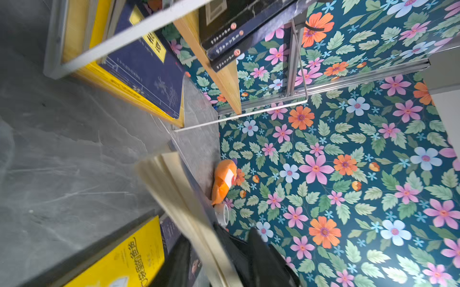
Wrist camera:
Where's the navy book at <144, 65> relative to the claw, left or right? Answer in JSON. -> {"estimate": "left"}
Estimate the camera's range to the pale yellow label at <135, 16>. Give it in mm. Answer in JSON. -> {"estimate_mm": 264}
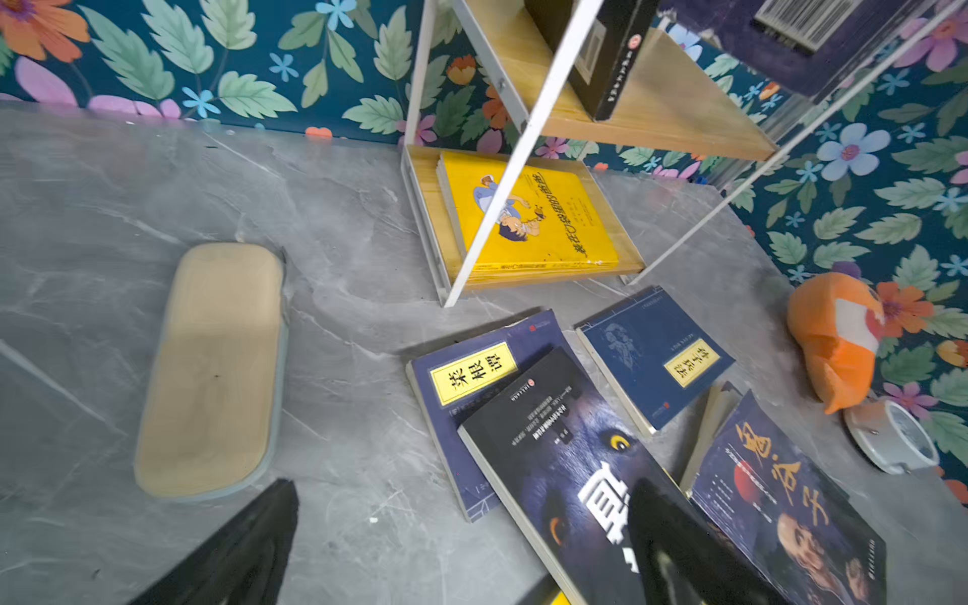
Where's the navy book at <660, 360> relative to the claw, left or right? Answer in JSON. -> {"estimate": "right"}
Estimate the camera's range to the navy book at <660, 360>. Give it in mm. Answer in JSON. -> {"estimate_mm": 411}
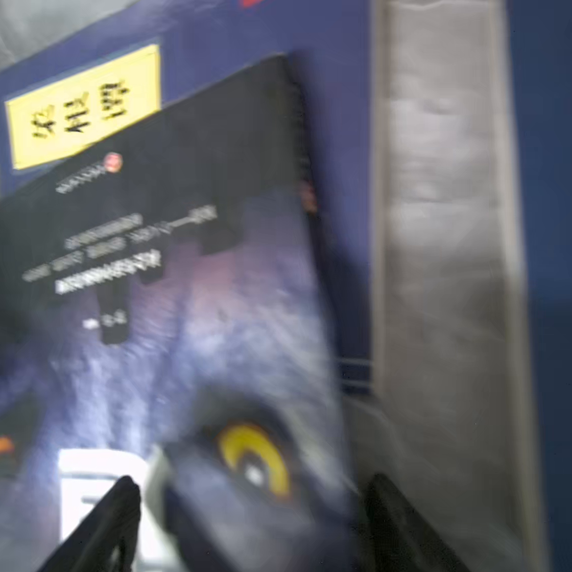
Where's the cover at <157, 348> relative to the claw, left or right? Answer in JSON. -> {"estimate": "left"}
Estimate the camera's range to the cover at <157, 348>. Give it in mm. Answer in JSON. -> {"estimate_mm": 105}
